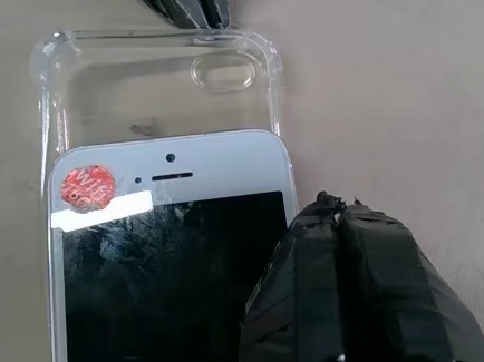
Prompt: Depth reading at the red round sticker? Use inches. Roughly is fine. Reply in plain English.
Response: From the lens, the red round sticker is about 4 inches away.

